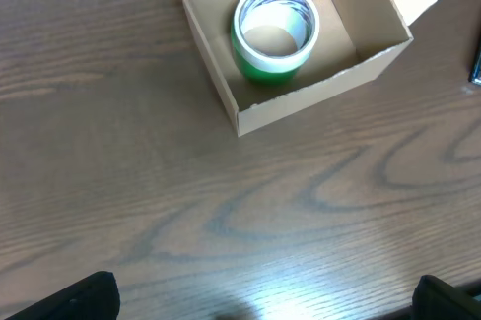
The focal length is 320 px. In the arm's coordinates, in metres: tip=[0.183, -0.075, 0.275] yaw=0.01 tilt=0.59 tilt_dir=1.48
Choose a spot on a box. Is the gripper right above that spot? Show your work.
Box: pixel (365, 37)
Where the gripper would land: (245, 238)
Offset right in the picture ≈ 0.139 m
Offset up in the picture ≈ 0.240 m
Picture right, in the arm's axes = (cos(yaw), sin(yaw)) = (cos(0.01), sin(0.01)) = (1.000, 0.010)
Picture up, in the arm's axes = (-sin(yaw), cos(yaw)) = (-0.010, 1.000)
Move = offset right × picture right + offset up × picture up = 0.139 × (1.000, 0.010) + 0.240 × (-0.010, 1.000) = (0.137, 0.241) m
Target = tip + move = (0.183, -0.075) + (0.137, 0.241) = (0.320, 0.166) m
Length of the move = √(0.137² + 0.241²) = 0.277 m
Lined up (within 0.02 m)? 0.277 ≥ 0.02, so no
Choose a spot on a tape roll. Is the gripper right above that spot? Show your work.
Tape roll: pixel (291, 15)
Where the gripper would land: (245, 238)
Offset right in the picture ≈ 0.048 m
Offset up in the picture ≈ 0.254 m
Picture right, in the arm's axes = (cos(yaw), sin(yaw)) = (cos(0.01), sin(0.01)) = (1.000, 0.010)
Picture up, in the arm's axes = (-sin(yaw), cos(yaw)) = (-0.010, 1.000)
Move = offset right × picture right + offset up × picture up = 0.048 × (1.000, 0.010) + 0.254 × (-0.010, 1.000) = (0.045, 0.254) m
Target = tip + move = (0.183, -0.075) + (0.045, 0.254) = (0.228, 0.179) m
Length of the move = √(0.045² + 0.254²) = 0.258 m
Lined up (within 0.02 m)? 0.258 ≥ 0.02, so no
